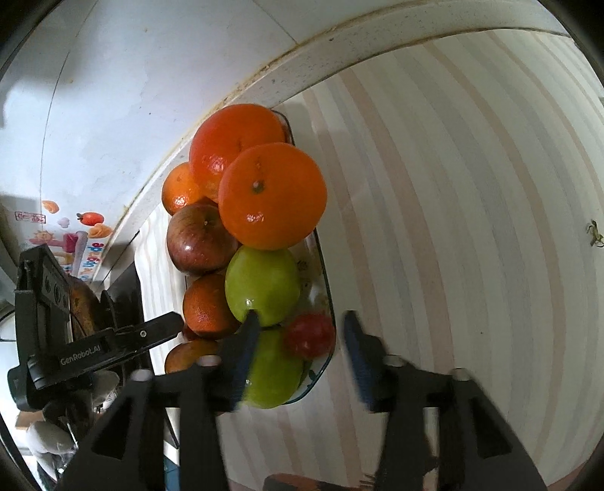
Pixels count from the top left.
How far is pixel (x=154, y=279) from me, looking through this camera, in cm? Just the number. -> 32.8
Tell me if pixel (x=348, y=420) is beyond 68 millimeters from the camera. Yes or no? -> yes
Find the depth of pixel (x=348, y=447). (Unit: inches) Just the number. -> 5.8
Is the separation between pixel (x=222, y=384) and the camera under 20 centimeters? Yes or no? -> yes
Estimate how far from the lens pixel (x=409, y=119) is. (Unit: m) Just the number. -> 0.143
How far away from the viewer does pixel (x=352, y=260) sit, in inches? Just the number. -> 6.4
